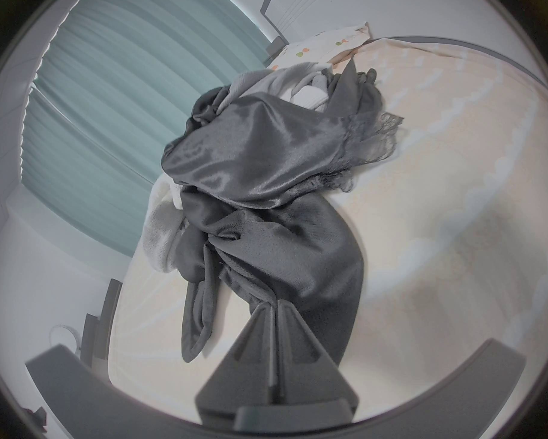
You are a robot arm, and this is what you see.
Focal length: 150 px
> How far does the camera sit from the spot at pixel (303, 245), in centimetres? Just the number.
10.2
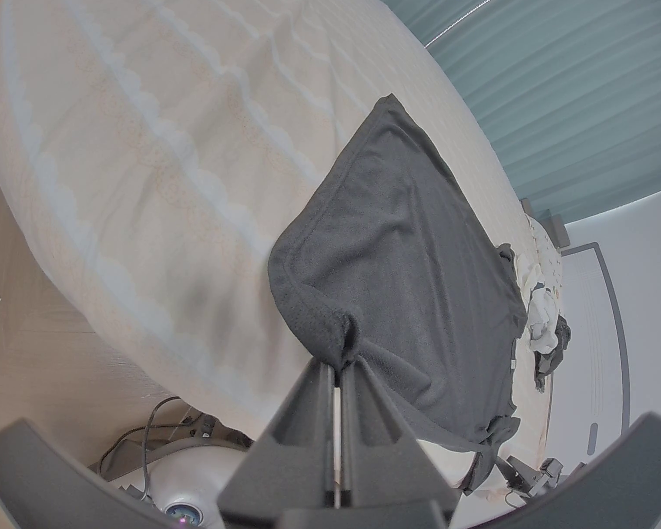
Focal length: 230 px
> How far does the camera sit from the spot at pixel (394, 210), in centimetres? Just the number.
22.0
